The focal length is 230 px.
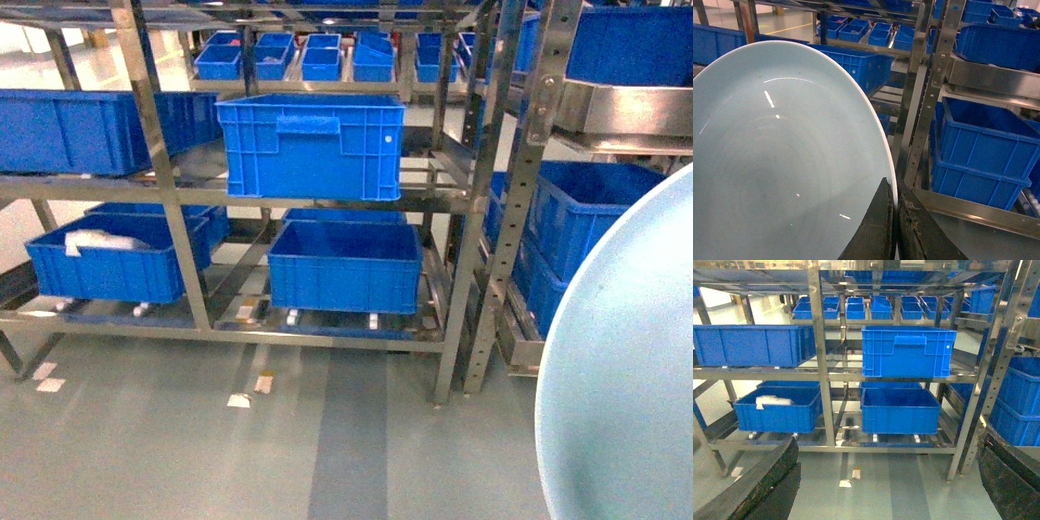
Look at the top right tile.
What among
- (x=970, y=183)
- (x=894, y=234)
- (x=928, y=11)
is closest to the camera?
(x=894, y=234)

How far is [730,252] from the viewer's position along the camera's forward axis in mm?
129

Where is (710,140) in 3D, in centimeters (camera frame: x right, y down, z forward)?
(-10.2, 0.7, 14.8)

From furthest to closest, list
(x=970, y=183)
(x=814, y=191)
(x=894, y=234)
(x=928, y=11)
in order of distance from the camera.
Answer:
(x=970, y=183) → (x=928, y=11) → (x=814, y=191) → (x=894, y=234)

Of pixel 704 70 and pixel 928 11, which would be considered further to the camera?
pixel 928 11

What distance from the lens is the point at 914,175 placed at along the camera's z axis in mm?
1119

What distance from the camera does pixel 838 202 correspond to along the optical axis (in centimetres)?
11.6

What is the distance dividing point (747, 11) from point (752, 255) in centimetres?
103.3

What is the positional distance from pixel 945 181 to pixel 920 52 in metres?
0.534

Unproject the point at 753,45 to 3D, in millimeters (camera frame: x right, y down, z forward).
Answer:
(-64, -48, 129)

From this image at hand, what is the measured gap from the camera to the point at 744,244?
5.09 inches

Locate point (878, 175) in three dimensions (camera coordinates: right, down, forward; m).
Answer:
(0.005, 0.021, 0.104)

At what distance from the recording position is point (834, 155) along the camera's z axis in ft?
0.398

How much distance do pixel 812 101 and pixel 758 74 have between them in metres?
0.043

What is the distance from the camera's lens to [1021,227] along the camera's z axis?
939mm

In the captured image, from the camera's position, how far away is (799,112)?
0.439 feet

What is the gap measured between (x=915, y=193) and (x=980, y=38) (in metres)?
0.831

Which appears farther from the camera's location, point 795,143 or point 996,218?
point 996,218

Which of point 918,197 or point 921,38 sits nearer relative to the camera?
point 921,38

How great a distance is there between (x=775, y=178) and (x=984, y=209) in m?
1.033

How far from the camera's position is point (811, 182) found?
12.5cm

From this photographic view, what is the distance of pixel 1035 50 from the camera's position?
40.93 inches

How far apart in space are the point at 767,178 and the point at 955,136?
820 millimetres
